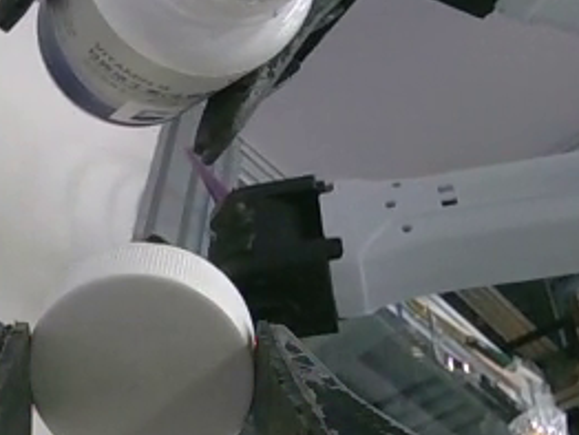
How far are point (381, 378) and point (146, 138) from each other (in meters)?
0.309

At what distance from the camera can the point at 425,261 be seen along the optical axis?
1.522 feet

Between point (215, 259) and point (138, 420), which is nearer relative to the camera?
point (138, 420)

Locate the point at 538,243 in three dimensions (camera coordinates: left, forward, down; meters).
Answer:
(-0.123, 0.463, 0.014)

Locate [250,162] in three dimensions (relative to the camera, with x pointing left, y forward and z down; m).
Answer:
(0.037, 0.793, -0.050)

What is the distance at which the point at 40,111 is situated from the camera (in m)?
0.592

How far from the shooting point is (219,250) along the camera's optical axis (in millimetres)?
481

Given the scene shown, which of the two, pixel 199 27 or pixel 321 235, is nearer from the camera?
pixel 199 27

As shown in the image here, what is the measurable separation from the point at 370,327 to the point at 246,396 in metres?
0.703

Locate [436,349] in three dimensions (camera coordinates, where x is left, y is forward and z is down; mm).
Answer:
(-138, 864, 128)

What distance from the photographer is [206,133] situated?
0.205m

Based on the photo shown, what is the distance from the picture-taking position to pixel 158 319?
0.136 metres

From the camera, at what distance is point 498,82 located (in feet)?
2.547

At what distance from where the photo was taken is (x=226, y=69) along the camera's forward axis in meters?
0.178

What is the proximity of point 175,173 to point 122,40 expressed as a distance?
51.5cm

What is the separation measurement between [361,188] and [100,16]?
0.323 metres

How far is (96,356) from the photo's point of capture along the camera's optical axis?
0.446 feet

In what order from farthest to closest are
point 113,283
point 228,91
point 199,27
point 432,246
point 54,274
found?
point 54,274 → point 432,246 → point 228,91 → point 199,27 → point 113,283

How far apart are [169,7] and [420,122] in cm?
65.2

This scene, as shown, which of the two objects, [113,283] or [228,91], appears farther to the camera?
[228,91]

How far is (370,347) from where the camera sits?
805 mm

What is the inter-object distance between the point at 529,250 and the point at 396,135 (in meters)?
0.355

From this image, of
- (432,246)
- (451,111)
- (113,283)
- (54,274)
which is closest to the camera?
(113,283)
